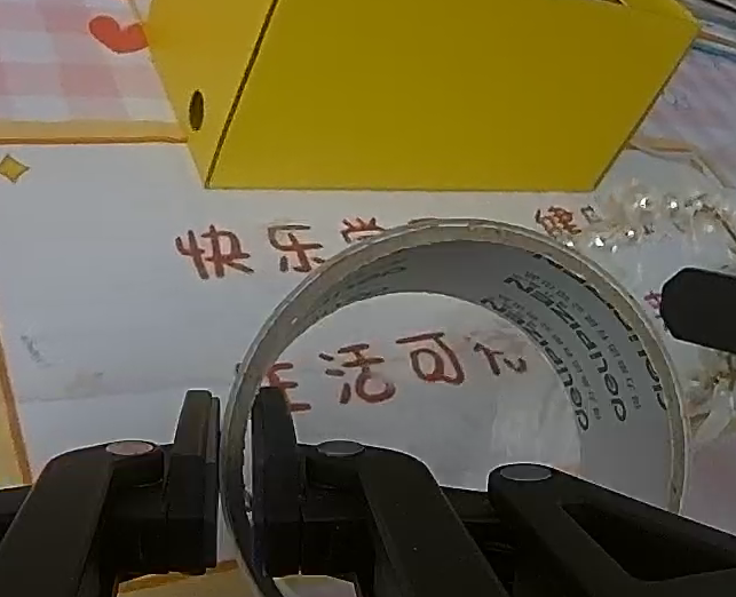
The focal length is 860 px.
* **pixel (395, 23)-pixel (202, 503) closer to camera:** Pixel (202, 503).
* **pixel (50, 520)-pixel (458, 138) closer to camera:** Pixel (50, 520).
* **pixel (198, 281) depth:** 31.5 centimeters.
